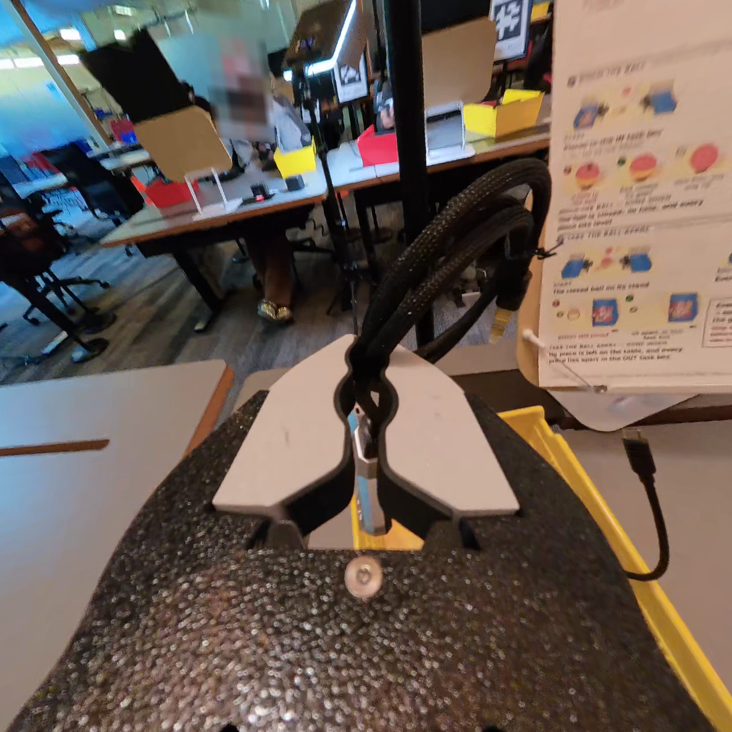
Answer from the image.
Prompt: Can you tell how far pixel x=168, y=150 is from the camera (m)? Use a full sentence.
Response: The distance between the lens and pixel x=168, y=150 is 1.336 m.

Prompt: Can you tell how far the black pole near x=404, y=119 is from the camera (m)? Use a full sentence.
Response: The distance between the lens and the black pole near x=404, y=119 is 0.494 m.

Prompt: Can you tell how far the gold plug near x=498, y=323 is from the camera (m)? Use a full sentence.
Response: The distance between the lens and the gold plug near x=498, y=323 is 0.183 m.

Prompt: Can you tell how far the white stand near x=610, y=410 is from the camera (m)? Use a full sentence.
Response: The distance between the lens and the white stand near x=610, y=410 is 0.405 m.

